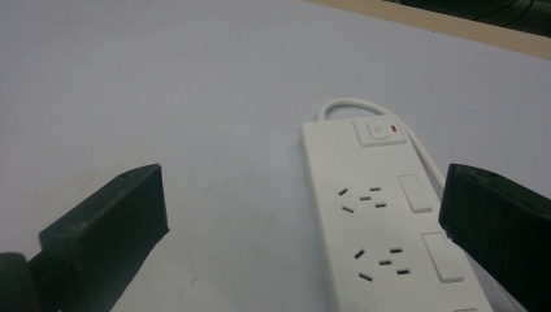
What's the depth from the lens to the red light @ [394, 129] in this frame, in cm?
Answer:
Roughly 23.2 cm.
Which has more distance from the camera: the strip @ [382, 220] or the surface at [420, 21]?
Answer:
The more distant is the surface at [420, 21].
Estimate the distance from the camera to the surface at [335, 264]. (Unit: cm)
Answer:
It's roughly 17.3 cm from the lens.
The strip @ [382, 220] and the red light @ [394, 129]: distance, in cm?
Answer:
Around 8.3 cm, point to point.
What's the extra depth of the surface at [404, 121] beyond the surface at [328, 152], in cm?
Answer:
5.0 cm behind.
